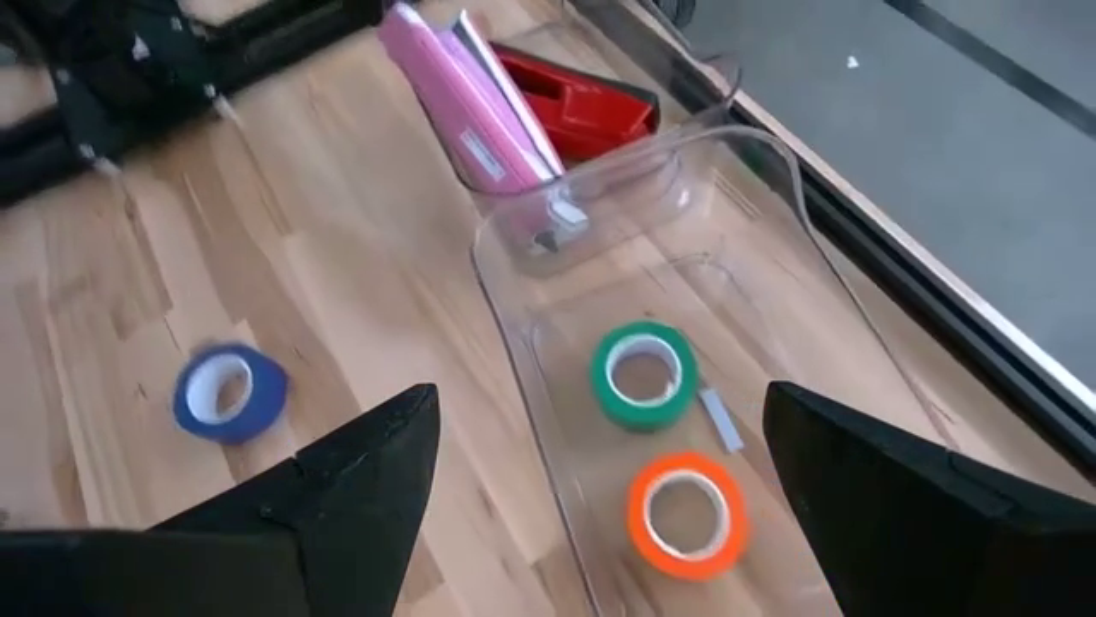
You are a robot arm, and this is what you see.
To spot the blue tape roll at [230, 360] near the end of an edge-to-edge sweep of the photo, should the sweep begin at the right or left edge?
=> Right
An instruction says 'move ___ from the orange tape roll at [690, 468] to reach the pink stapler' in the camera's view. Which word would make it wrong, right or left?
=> Right
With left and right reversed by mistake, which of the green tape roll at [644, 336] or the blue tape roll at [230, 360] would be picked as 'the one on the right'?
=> The blue tape roll
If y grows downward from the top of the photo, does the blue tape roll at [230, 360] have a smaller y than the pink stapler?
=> No
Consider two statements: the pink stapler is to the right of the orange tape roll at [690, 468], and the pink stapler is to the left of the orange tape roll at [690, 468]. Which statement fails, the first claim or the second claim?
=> The first claim
